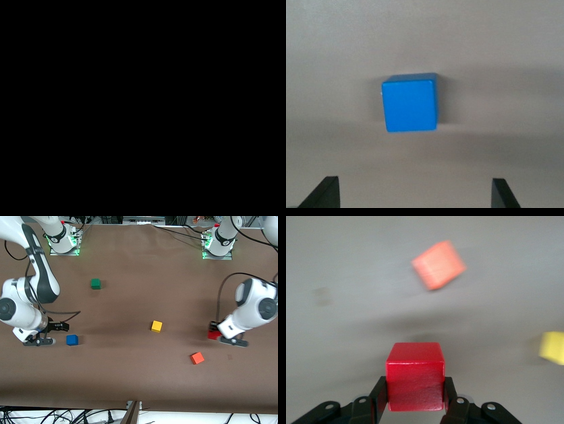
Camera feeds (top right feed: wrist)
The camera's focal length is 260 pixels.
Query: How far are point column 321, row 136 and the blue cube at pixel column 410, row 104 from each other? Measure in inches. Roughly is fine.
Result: Roughly 5 in in a straight line.
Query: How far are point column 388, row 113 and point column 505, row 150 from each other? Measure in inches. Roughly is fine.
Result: Roughly 6 in in a straight line.
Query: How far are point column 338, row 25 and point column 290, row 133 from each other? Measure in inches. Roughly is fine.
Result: Roughly 6 in in a straight line.
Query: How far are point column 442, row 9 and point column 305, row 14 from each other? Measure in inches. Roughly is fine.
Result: Roughly 6 in in a straight line.
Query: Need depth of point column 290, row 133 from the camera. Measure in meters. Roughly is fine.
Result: Its depth is about 0.32 m.
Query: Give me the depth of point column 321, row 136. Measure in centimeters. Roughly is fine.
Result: I'd say 32 cm.
